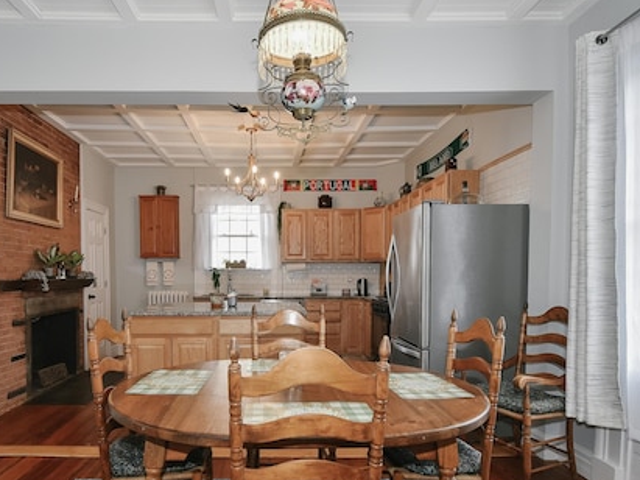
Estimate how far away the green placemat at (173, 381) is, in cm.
197.2
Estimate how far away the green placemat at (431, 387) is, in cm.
189.7
